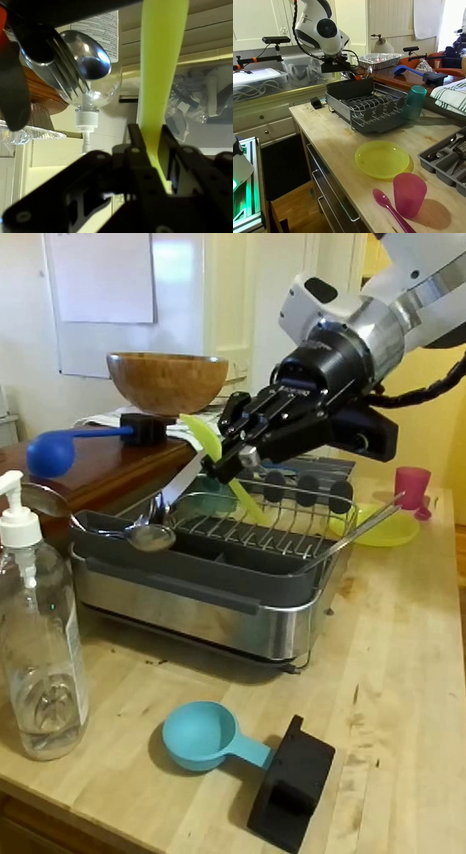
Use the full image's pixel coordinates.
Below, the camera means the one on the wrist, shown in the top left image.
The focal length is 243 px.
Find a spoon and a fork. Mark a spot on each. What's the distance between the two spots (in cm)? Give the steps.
Spoon: pixel (91, 56), depth ≈ 20.9 cm
Fork: pixel (69, 61), depth ≈ 20.1 cm
Offset across the image ≈ 2.0 cm
Depth offset = 20.9 - 20.1 = 0.8 cm
Straight-line distance = sqrt(offset across the image^2 + depth offset^2) = sqrt(2.0^2 + 0.8^2) = 2.2 cm
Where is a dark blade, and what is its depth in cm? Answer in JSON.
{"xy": [10, 87], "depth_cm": 14.1}
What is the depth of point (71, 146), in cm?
78.8
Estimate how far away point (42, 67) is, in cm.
18.7
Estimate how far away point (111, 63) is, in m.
0.334
